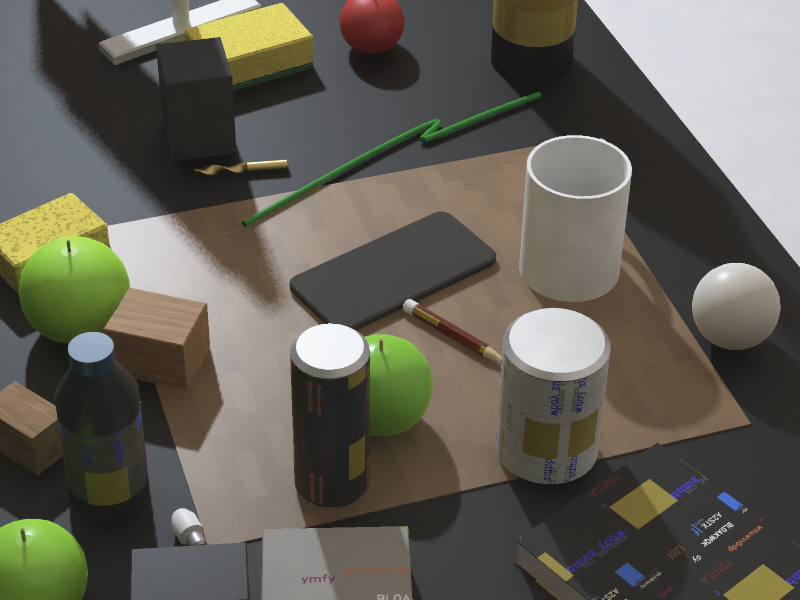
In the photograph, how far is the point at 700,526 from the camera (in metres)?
1.26

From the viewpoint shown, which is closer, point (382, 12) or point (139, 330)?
point (139, 330)

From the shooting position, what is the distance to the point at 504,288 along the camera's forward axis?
1.48 metres

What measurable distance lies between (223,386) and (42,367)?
0.14 metres

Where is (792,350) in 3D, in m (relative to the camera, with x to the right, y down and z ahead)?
(0.304, 0.039, 1.434)

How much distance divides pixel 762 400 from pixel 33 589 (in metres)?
0.56

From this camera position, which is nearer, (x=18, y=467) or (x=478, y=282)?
(x=18, y=467)

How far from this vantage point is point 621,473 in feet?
4.26

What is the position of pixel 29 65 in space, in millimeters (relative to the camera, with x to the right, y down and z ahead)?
(-342, -217, 1712)

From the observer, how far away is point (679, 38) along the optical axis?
2.99 m

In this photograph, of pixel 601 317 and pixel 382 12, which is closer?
pixel 601 317

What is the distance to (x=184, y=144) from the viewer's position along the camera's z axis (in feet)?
5.23

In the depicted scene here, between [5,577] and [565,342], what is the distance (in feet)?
1.33

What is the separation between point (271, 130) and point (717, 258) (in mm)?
411

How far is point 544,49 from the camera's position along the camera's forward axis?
66.05 inches

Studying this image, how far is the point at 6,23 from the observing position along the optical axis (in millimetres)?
1765

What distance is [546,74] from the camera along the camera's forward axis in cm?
169.7
